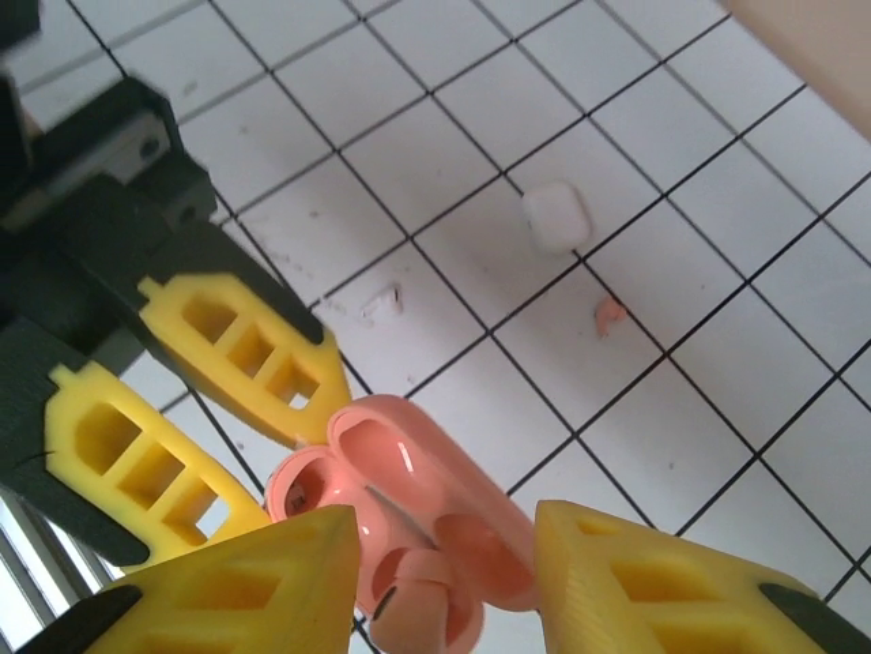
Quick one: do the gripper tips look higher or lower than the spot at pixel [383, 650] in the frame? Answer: higher
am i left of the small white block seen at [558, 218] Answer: yes
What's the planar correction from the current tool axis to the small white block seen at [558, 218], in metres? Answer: right: 0.095 metres and down: 0.038 metres
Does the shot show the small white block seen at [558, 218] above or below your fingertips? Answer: above
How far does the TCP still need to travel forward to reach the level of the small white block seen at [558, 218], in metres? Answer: about 0.357 metres
